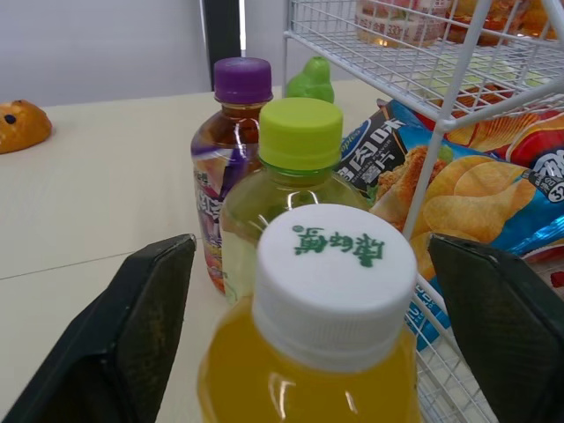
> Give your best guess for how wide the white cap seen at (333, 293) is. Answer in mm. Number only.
29
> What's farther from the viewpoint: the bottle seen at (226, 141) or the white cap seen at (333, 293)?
bottle
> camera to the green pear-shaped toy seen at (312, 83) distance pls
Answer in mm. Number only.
486
